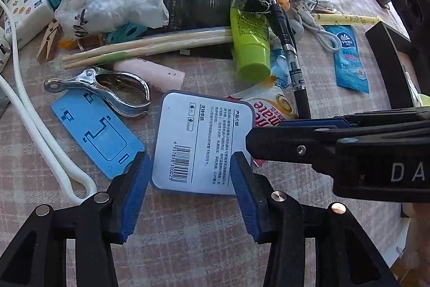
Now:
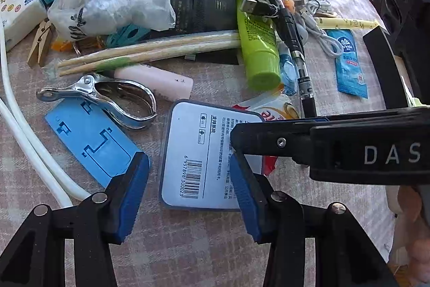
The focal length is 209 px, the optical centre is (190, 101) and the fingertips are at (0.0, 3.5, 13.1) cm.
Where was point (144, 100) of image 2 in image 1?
[140, 91]
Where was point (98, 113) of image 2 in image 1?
[98, 102]
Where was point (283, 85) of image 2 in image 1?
[275, 78]
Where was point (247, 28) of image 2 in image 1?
[239, 24]
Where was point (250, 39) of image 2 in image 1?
[240, 34]
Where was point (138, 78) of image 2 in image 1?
[134, 71]
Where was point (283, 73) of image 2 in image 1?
[276, 67]
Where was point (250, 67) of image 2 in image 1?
[241, 59]
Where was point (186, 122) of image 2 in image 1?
[175, 111]
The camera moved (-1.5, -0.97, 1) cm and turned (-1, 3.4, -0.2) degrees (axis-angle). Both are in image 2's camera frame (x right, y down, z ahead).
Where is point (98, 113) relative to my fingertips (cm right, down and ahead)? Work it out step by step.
In image 1: (98, 102)
Lens distortion: small
Without the rotation = (98, 102) rotated by (1, -3.4, 0.2) degrees = (83, 98)
Disparity in x = 83 - 98 = -15 px
Pixels from centre = 83 - 190 = -107 px
Depth = (focal length · move right - pixels from centre · move ahead) / disparity = (209 · (-1.5) - (-107) · 1) / (-15) = (-313.5 - (-107)) / (-15) = -206.5 / (-15) = 13.8 cm
Right of the camera ≈ -6.5 cm
Down from the camera ≈ 0.8 cm
Offset = (right, down, depth) - fingertips = (-6.5, 0.8, 13.8) - (0.0, 3.5, 13.1) = (-6.5, -2.7, 0.7) cm
Would closing now pinch that exact spot? no
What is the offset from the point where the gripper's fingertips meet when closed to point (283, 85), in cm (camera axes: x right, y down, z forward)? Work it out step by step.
In image 1: (275, 78)
Lens distortion: small
Without the rotation = (275, 78) rotated by (1, -3.4, 0.2) degrees = (261, 75)
Disparity in x = 261 - 283 = -22 px
Pixels from centre = 261 - 190 = 71 px
Depth = (focal length · move right - pixels from centre · move ahead) / disparity = (209 · (-1.5) - 71 · 1) / (-22) = (-313.5 - 71) / (-22) = -384.5 / (-22) = 17.5 cm
Right of the camera ≈ 8.4 cm
Down from the camera ≈ -1.5 cm
Offset = (right, down, depth) - fingertips = (8.4, -1.5, 17.5) - (0.0, 3.5, 13.1) = (8.4, -5.0, 4.4) cm
Would closing now pinch that exact spot? no
